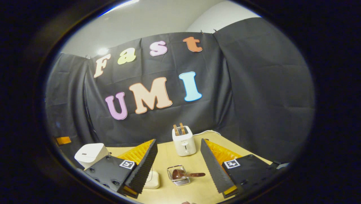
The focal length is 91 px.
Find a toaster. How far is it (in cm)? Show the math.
Location: (184, 141)
Endpoints: (173, 142), (193, 137)
Apparent size = √((193 − 173)² + (142 − 137)²) = 21 px
Physical size ≈ 12.2 cm
Depth = focal length × physical size / apparent size = 91 × 12.2 / 21 = 52.9 cm
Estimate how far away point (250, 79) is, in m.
0.638
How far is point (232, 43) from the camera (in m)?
0.648
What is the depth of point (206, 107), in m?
0.886
